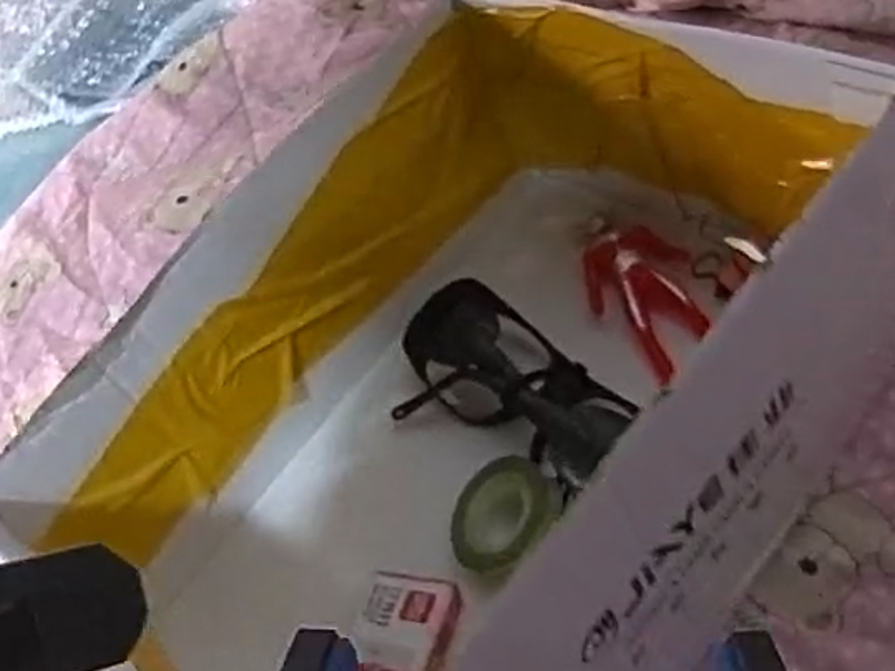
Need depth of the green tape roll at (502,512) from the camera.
Maybe 15.7 in.
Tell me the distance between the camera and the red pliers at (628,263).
Estimated at 17.5 in.
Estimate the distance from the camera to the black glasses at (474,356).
The black glasses at (474,356) sit about 17.1 in away.
